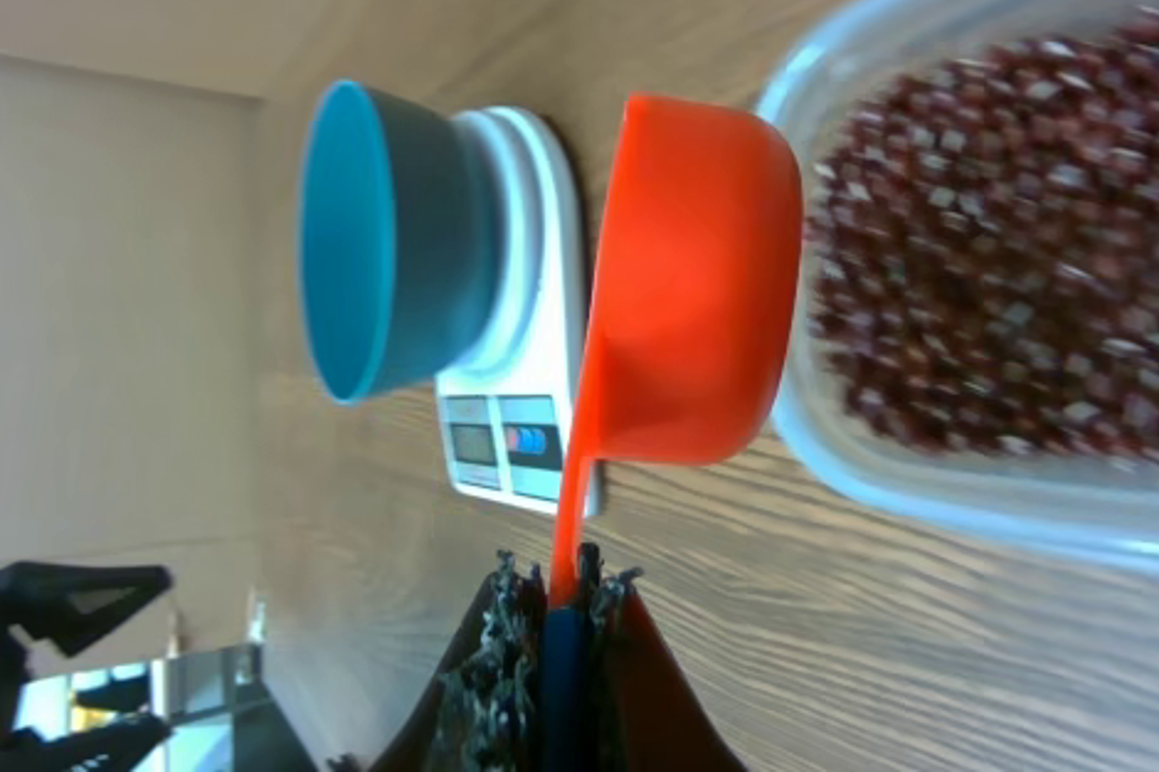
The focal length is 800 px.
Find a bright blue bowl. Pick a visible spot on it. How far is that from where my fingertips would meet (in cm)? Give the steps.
Where the fingertips would meet: pixel (581, 617), depth ≈ 9.5 cm
Bright blue bowl: pixel (400, 240), depth ≈ 34.7 cm
Forward = object depth - fingertip depth = 34.7 - 9.5 = 25.2 cm
Right of the fingertips ≈ -7.9 cm
Down from the fingertips ≈ -7.1 cm
Total distance = sqrt(forward^2 + right^2 + down^2) = sqrt(25.2^2 + (-7.9)^2 + (-7.1)^2) = 27.3 cm
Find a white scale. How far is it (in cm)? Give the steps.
Position in the image: (509, 386)
Edges: (500, 499), (526, 112)
Apparent span = sqrt((526 - 500)^2 + (499 - 112)^2) = 388 px
Physical span ≈ 21.4 cm
Distance = focal length * physical span / apparent span = 800 * 21.4 / 388 = 44.1 cm
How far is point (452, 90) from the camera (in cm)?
54.9
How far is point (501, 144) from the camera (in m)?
0.403
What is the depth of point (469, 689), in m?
0.064
